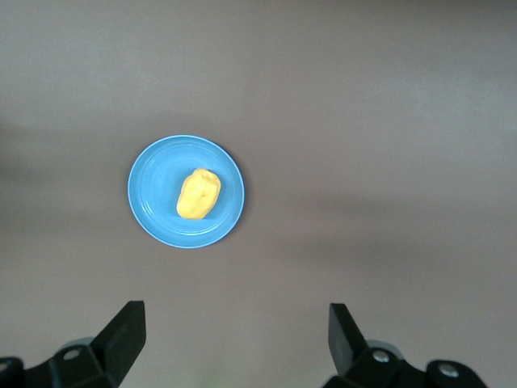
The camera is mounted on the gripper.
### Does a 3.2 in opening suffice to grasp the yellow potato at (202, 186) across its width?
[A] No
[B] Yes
[B]

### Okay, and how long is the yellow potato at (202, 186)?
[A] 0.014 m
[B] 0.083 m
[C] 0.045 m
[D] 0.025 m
[B]

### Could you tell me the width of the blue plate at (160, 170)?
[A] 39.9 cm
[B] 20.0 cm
[B]

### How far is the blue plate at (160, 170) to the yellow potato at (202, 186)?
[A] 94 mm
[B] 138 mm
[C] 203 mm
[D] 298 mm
[A]

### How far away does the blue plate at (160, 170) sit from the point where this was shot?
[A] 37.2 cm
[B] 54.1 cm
[B]

